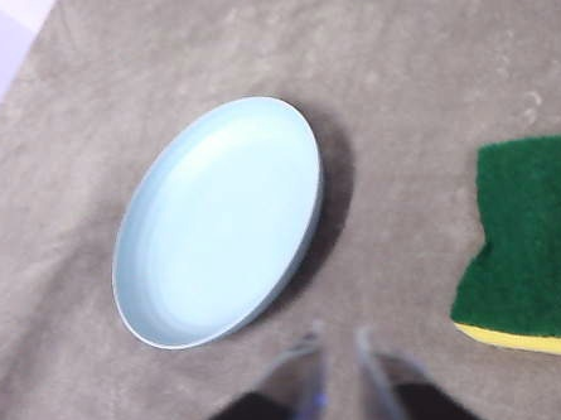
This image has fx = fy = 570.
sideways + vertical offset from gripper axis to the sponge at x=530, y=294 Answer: Right by 8 cm / down by 5 cm.
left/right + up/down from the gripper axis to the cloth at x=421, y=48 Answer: Right by 6 cm / up by 5 cm.
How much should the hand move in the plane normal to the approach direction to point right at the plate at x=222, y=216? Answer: Left by 9 cm / down by 8 cm.
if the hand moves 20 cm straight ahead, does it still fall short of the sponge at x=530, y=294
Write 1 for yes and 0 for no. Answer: 0
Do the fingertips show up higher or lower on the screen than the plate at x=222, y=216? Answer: Lower.
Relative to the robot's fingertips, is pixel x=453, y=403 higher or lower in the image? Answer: Lower.
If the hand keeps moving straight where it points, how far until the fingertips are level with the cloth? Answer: 30 cm.
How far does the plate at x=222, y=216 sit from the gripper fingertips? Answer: 32 cm.
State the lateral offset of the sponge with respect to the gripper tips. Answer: Right by 8 cm.
